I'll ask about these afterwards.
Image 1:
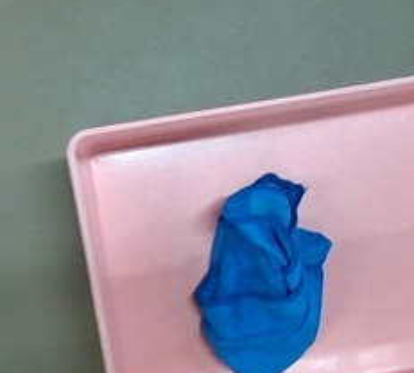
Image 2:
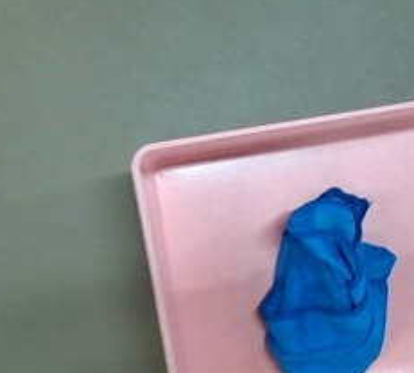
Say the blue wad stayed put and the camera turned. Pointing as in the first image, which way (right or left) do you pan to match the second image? left
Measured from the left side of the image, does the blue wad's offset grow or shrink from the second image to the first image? shrink
